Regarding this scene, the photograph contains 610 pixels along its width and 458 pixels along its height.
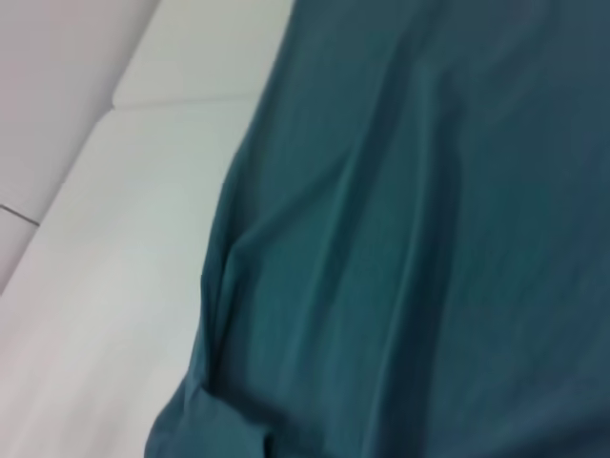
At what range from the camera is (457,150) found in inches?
15.45

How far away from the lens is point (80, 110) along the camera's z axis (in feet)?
2.78

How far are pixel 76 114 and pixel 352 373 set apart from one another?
657mm

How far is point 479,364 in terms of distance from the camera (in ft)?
1.03

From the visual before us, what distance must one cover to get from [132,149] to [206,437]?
0.44 metres

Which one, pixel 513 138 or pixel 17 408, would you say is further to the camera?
pixel 17 408

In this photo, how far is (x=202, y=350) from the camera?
43.5cm

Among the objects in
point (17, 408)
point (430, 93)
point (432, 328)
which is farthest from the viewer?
point (17, 408)

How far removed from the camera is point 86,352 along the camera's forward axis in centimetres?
57.3

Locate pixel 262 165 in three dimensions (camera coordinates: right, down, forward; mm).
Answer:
(-43, -60, 522)

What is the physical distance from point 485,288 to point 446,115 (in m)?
0.14

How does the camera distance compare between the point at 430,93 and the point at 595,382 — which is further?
the point at 430,93

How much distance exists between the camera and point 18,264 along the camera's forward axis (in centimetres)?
79.4

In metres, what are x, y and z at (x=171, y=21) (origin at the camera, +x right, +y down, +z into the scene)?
(-0.201, -0.305, 0.842)

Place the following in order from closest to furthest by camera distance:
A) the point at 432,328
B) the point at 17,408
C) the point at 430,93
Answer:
the point at 432,328
the point at 430,93
the point at 17,408

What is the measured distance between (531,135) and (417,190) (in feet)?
0.25

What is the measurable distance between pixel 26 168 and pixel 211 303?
19.29 inches

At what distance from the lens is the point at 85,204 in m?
0.74

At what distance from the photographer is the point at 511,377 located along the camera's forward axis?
302 millimetres

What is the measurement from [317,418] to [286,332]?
0.07 meters

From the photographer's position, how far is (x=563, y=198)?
1.091 ft

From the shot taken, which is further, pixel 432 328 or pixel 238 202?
pixel 238 202

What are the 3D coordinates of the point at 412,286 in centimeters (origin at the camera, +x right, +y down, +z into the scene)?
(6.2, 3.3, 35.1)
